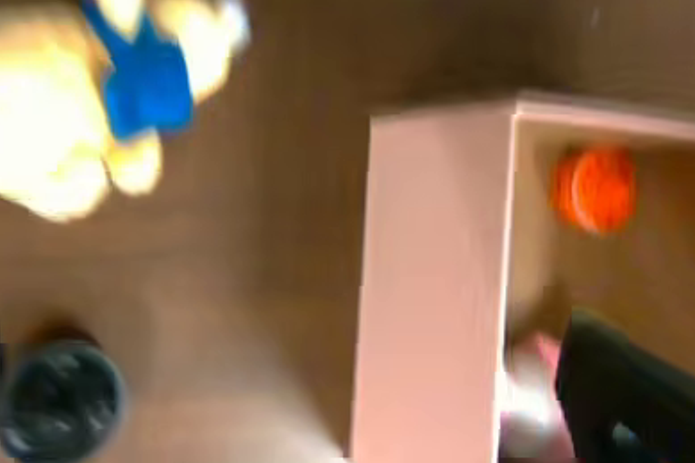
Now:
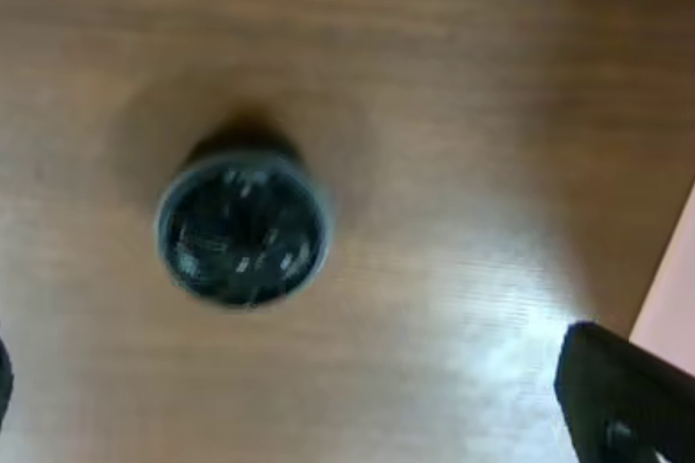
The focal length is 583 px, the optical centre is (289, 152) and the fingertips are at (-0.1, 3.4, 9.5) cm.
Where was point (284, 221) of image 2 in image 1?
[90, 388]
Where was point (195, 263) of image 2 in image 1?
[24, 437]
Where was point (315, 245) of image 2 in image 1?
[112, 403]
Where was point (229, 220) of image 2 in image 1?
[53, 396]
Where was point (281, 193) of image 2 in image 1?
[87, 370]
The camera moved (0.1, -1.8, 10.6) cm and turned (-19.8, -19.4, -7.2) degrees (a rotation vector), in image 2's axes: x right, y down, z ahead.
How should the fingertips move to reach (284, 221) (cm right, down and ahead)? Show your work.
In image 1: (90, 388)
Lens distortion: small
With the camera's turn undone = (90, 388) rotated by (19.8, 19.4, 7.2) degrees = (289, 155)
Parallax in y = 155 - 221 = -66 px
Pixels from centre = 155 - 152 = 3 px
Depth = (focal length * move down - pixels from centre * move ahead) / parallax = (583 * (-1.8) - 3 * 10.6) / (-66) = (-1049.4 - 31.8) / (-66) = -1081.2 / (-66) = 16.4 cm
Right of the camera = (x - centre x) * depth / focal length = (284 - 289) * 16.4 / 583 = -0.1 cm
Down from the camera = (y - centre y) * depth / focal length = (221 - 152) * 16.4 / 583 = 1.9 cm
From the fingertips = (right, down, depth) - fingertips = (-0.1, 1.9, 16.4) - (-0.1, 3.4, 9.5) = (0.0, -1.5, 6.9) cm
Between the fingers? no
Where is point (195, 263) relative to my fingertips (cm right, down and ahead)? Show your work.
In image 1: (24, 437)
Lens distortion: small
With the camera's turn undone = (24, 437) rotated by (19.8, 19.4, 7.2) degrees = (235, 184)
Parallax in y = 184 - 263 = -79 px
Pixels from centre = 184 - 152 = 32 px
Depth = (focal length * move down - pixels from centre * move ahead) / parallax = (583 * (-1.8) - 32 * 10.6) / (-79) = (-1049.4 - 339.2) / (-79) = -1388.6 / (-79) = 17.6 cm
Right of the camera = (x - centre x) * depth / focal length = (195 - 289) * 17.6 / 583 = -2.8 cm
Down from the camera = (y - centre y) * depth / focal length = (263 - 152) * 17.6 / 583 = 3.4 cm
From the fingertips = (right, down, depth) - fingertips = (-2.8, 3.4, 17.6) - (-0.1, 3.4, 9.5) = (-2.7, 0.0, 8.1) cm
Between the fingers? no
